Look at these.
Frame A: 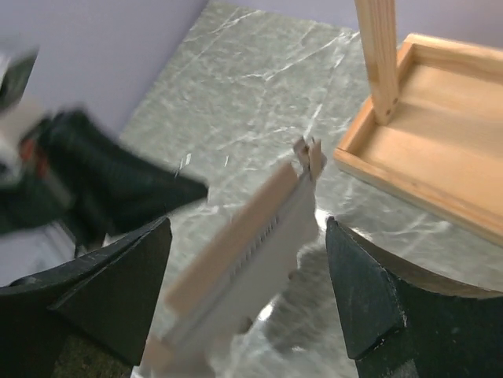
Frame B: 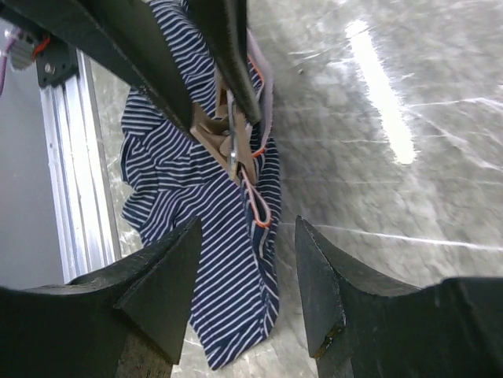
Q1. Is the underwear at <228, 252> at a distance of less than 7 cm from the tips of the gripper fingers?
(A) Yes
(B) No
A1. B

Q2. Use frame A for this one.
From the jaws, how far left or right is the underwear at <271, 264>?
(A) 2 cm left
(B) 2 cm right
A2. B

